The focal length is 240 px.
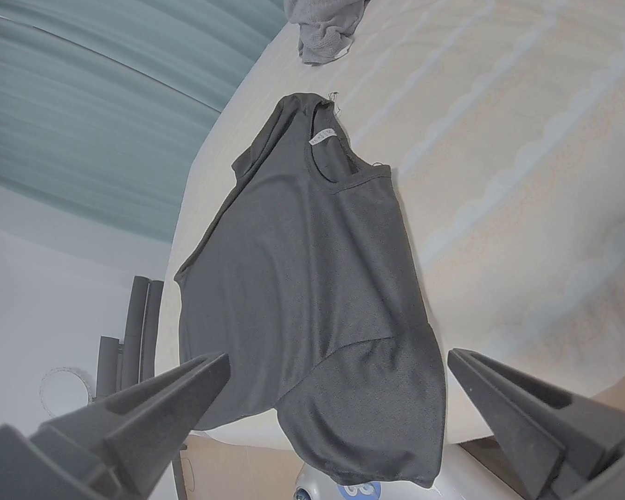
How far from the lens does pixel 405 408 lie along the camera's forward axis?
133 mm

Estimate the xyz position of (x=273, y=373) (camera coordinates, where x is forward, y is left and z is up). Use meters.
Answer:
(0.244, 0.043, -0.133)

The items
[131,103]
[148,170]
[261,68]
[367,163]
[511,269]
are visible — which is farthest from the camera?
[148,170]

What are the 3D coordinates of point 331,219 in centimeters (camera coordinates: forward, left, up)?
(23.2, -1.9, 3.0)

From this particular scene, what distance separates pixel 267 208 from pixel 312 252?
0.15 m

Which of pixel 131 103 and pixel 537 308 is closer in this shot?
pixel 537 308

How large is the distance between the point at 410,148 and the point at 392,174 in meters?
0.03

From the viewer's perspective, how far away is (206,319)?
444mm

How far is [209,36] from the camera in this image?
1055mm

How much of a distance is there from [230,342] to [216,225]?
289 mm

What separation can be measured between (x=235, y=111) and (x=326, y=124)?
78.9 centimetres

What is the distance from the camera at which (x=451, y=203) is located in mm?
152

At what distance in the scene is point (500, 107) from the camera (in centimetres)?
12.9

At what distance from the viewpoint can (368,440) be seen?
0.486 ft

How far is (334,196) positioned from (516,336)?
189 mm

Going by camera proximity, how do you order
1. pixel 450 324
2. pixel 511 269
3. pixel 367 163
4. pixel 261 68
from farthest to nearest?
1. pixel 261 68
2. pixel 367 163
3. pixel 450 324
4. pixel 511 269

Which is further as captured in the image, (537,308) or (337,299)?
(337,299)

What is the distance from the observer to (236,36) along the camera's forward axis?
1.09 metres

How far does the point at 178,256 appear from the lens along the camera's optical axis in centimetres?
86.0

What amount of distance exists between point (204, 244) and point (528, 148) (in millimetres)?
617

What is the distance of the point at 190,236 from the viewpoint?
2.522 feet

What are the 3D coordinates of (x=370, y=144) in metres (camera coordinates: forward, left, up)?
(0.229, -0.059, 0.109)

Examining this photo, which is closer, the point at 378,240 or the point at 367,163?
the point at 378,240
